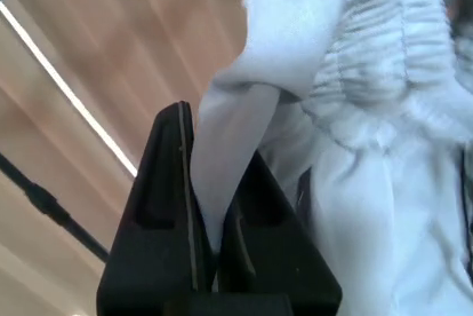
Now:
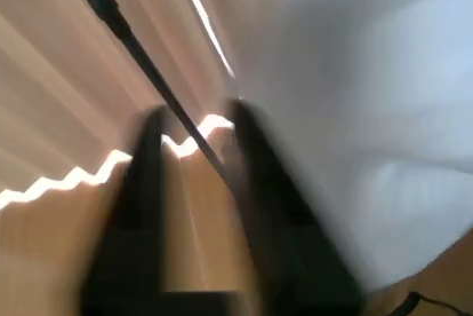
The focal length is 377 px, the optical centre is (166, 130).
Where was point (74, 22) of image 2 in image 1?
[22, 201]
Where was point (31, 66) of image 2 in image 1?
out of view
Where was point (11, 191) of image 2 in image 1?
out of view
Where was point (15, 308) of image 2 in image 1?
out of view
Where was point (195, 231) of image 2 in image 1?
out of view
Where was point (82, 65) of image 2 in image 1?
[32, 238]
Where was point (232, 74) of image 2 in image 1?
hidden
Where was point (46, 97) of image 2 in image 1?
out of view
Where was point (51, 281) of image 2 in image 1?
out of view
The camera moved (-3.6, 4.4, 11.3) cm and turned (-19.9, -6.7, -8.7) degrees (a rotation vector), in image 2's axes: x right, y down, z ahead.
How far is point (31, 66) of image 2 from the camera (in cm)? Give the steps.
In image 1: out of view, so can't triangulate
Depth ≈ 95.8 cm
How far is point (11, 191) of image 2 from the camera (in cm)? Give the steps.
In image 1: out of view, so can't triangulate
Depth ≈ 142.6 cm
